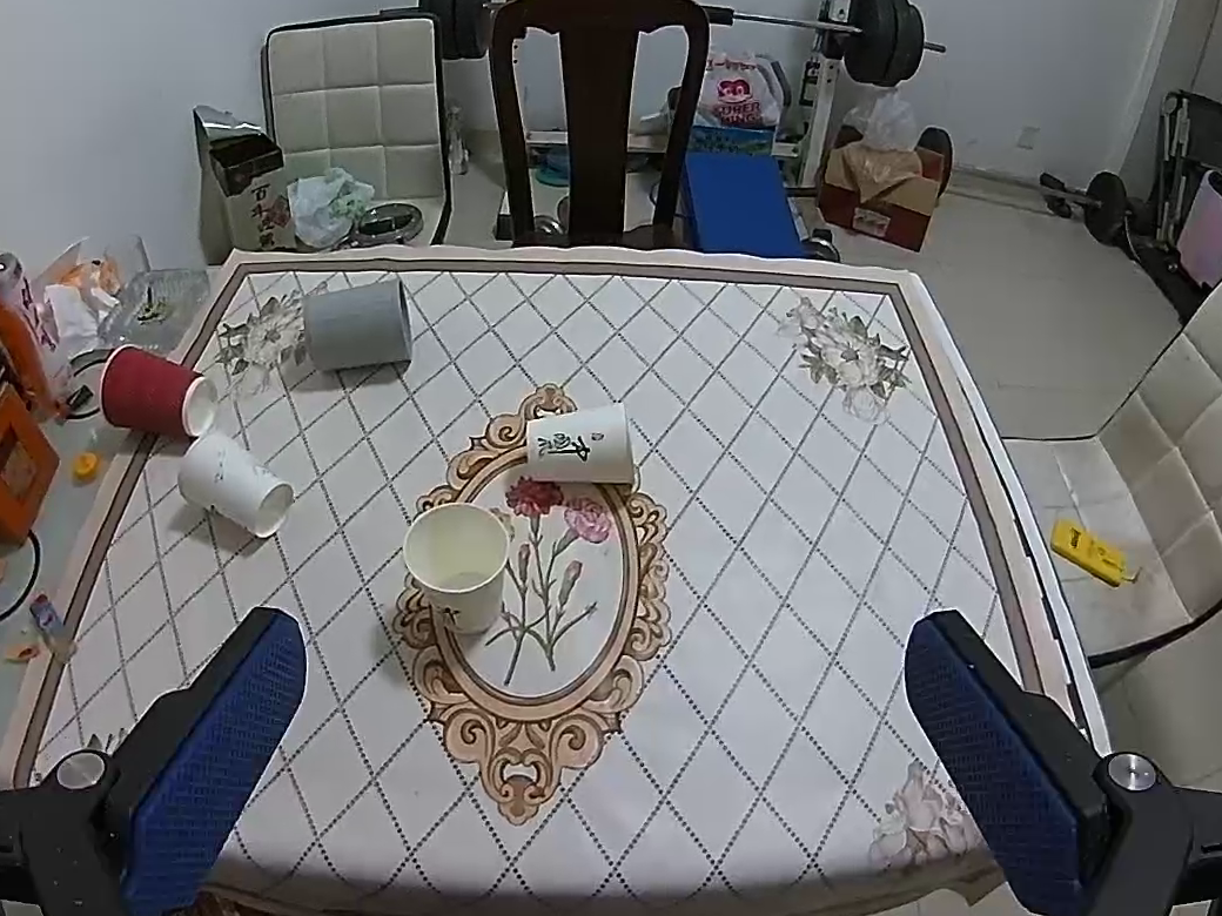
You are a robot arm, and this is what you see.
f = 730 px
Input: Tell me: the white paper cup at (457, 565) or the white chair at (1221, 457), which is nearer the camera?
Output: the white paper cup
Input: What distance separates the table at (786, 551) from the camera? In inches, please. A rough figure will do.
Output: 24 in
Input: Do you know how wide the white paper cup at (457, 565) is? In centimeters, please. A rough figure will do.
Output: 7 cm
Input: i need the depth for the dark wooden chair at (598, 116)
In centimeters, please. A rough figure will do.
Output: 135 cm
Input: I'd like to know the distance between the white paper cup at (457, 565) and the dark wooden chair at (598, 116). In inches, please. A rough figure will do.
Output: 43 in
